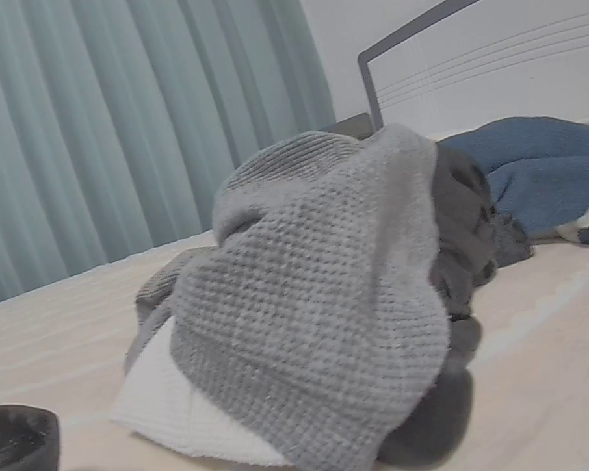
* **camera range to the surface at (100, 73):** 117.3 cm
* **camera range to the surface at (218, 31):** 137.9 cm
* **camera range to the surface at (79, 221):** 114.5 cm
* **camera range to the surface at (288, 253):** 10.1 cm
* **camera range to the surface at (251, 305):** 9.7 cm
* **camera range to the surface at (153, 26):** 125.4 cm
